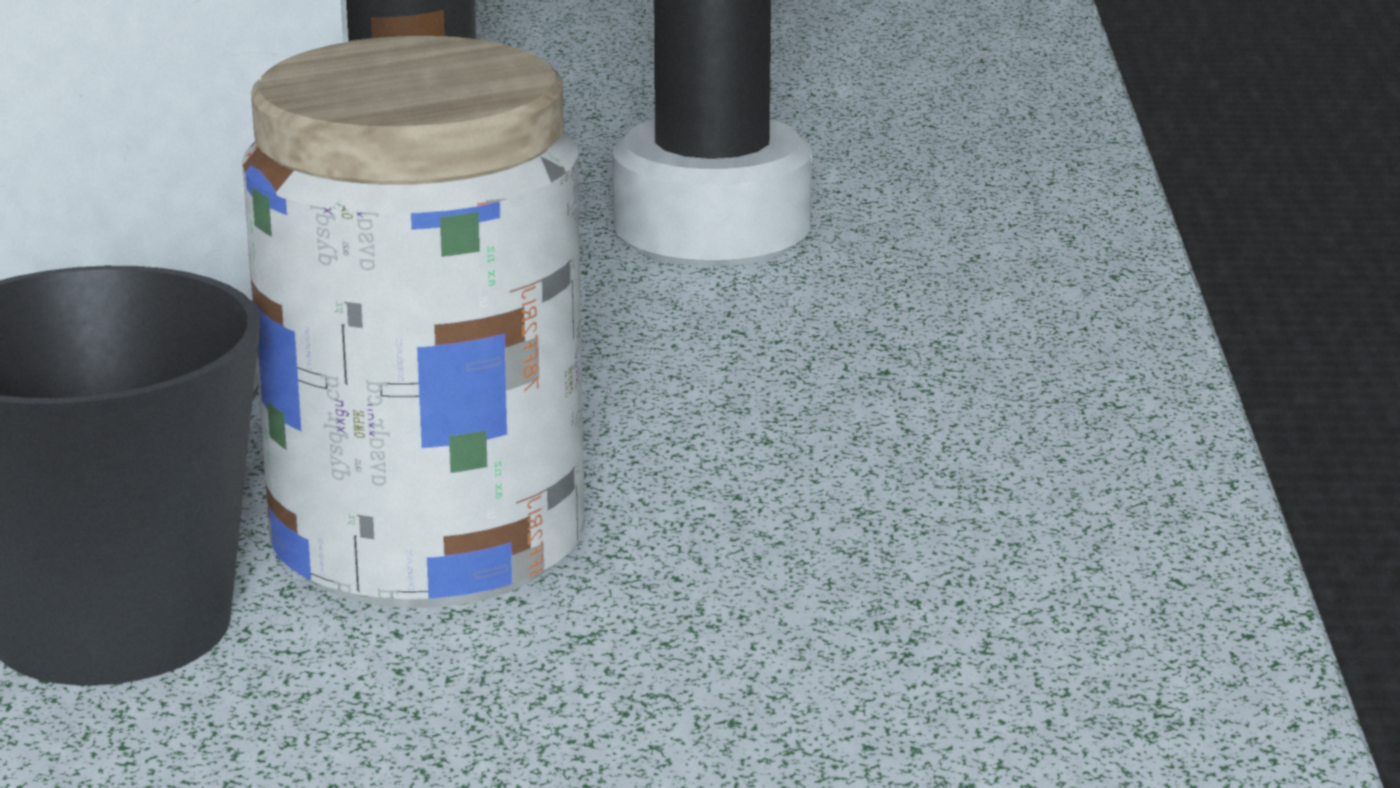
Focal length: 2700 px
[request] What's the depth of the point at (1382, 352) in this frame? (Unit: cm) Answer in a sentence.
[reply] Seen from the camera, the point at (1382, 352) lies at a depth of 244.1 centimeters.
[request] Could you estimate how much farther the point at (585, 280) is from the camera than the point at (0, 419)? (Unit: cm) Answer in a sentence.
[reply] The difference in camera distance, the point at (585, 280) minus the point at (0, 419), is 28.5 centimeters.
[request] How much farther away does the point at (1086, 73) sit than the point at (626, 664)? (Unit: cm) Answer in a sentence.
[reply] Measured from the camera, the point at (1086, 73) sits behind the point at (626, 664) by 44.2 centimeters.
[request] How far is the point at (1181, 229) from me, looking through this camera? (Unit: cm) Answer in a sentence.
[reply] Looking through the camera, the point at (1181, 229) is about 272.4 centimeters away.
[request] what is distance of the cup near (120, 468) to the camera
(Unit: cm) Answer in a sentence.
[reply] By my estimate, the cup near (120, 468) is 63.2 centimeters from the camera.
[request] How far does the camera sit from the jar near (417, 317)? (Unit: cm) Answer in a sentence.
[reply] The z-distance from the camera to the jar near (417, 317) is 66.1 centimeters.
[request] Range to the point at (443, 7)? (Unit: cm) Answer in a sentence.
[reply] The camera sees the point at (443, 7) at a depth of 97.4 centimeters.
